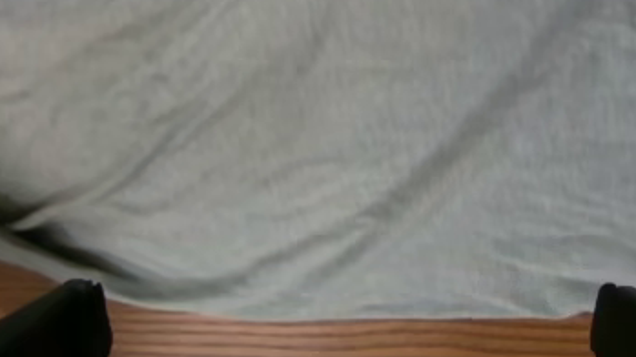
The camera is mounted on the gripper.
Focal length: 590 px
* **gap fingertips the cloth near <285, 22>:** 7.9 in
